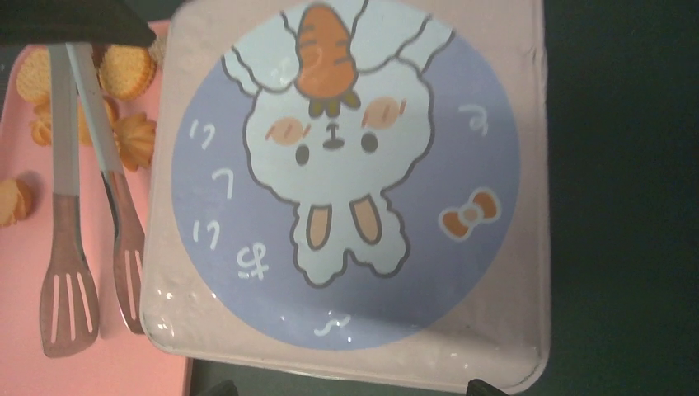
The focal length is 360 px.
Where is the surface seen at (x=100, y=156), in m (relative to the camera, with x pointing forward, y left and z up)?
(0.237, 0.164, 0.029)

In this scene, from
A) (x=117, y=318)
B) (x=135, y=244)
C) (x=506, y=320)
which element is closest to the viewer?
(x=506, y=320)

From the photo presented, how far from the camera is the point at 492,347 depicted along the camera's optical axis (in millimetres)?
137

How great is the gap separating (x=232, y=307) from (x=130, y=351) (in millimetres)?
144

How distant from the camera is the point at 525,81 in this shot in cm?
14.3

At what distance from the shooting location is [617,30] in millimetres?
191

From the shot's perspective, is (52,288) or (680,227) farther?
(52,288)

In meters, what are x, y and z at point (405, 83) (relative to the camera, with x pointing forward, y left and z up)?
(0.157, -0.027, 0.051)

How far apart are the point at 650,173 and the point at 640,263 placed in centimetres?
4.6

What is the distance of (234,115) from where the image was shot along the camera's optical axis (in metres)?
0.178

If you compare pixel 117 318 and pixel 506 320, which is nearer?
pixel 506 320

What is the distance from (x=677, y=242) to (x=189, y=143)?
245 mm

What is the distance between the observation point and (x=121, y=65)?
275 mm

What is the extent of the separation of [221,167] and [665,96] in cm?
22.8

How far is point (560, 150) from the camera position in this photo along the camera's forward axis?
191mm

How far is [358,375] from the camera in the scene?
150 mm

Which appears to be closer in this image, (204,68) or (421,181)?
(421,181)

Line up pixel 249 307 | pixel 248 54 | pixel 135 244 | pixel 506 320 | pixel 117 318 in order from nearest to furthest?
pixel 506 320, pixel 249 307, pixel 248 54, pixel 135 244, pixel 117 318

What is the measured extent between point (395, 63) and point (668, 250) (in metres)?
0.160

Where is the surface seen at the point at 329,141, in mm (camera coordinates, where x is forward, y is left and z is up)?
(166, 7, 27)

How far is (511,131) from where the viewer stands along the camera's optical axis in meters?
0.142

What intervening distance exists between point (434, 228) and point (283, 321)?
3.03 inches

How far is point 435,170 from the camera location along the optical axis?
0.148 metres
